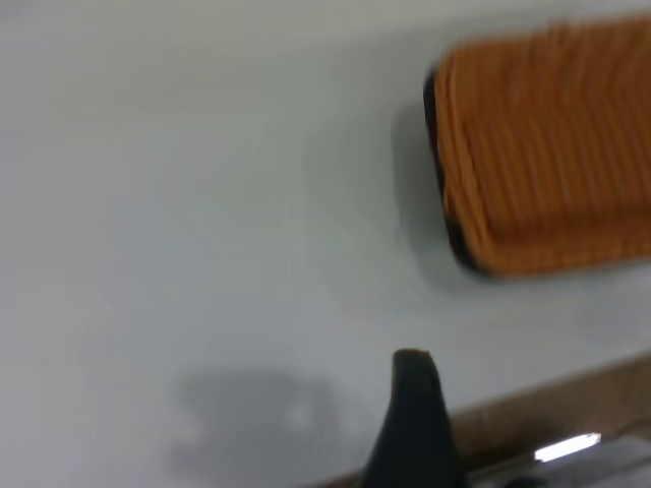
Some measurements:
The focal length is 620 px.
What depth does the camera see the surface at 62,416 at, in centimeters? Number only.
54.3
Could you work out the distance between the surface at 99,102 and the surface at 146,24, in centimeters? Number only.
9.1
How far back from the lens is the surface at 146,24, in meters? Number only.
0.612
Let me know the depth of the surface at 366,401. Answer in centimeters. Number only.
56.5
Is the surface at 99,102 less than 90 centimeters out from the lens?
Yes.
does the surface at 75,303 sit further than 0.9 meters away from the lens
No.
